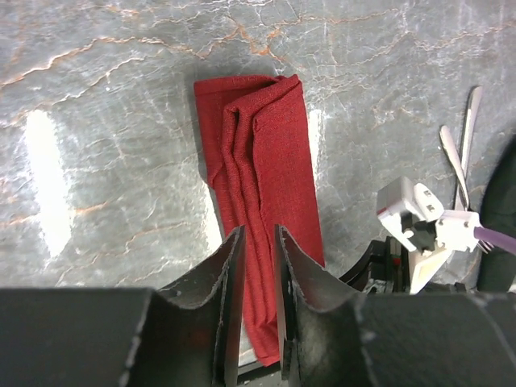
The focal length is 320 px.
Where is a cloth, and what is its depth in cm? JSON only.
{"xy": [253, 125], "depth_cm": 23.5}
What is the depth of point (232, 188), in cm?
25.0
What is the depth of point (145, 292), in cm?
3.5
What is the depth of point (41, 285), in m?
0.225
